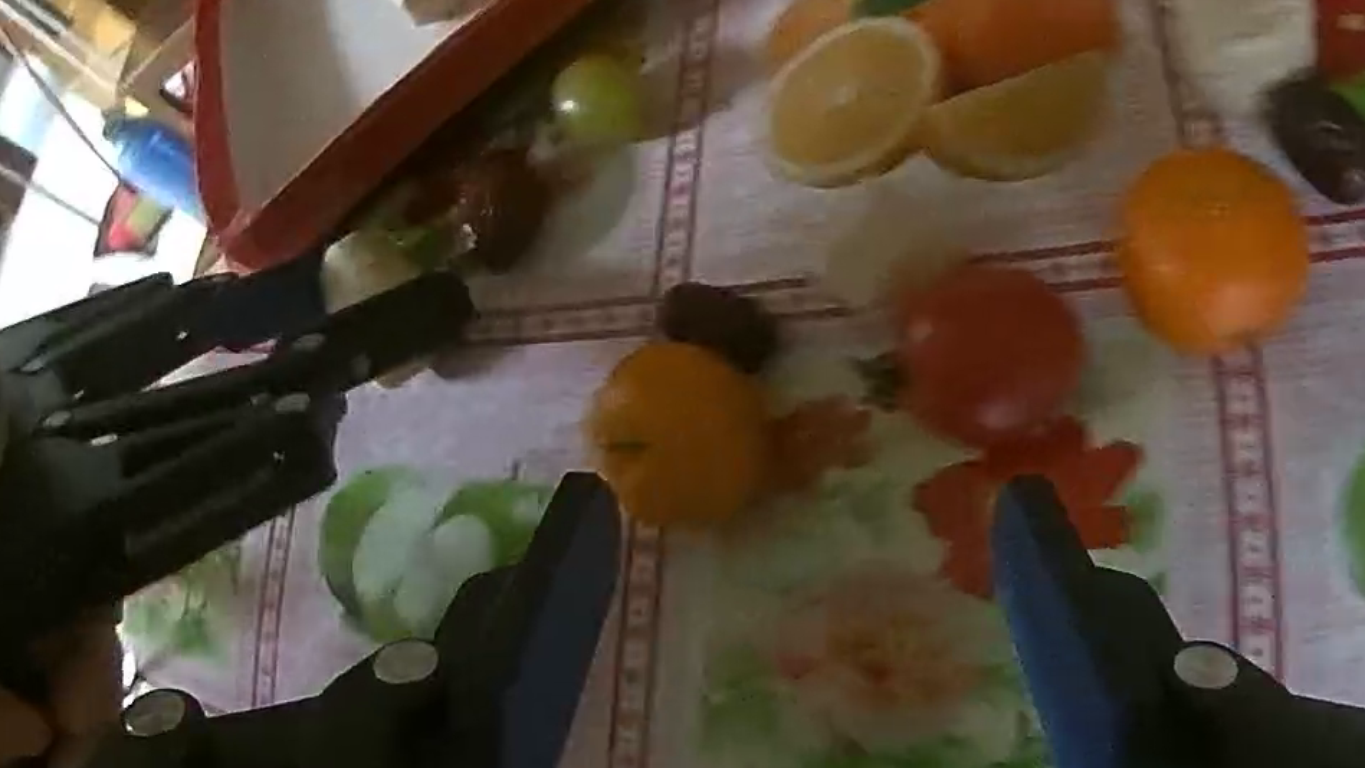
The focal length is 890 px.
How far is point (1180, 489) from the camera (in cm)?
14.4
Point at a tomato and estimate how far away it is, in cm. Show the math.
Position in the image: (990, 348)
Opposite edges: (899, 355), (1083, 355)
Size in the image = 1083 - 899 = 184 px
Real size ≈ 3.2 cm
Distance = focal length * real size / size in the image = 890 * 3.2 / 184 = 15.5 cm
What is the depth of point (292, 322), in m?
0.211
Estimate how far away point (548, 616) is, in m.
0.088
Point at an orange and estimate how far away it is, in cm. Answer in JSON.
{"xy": [1214, 250], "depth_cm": 13.2}
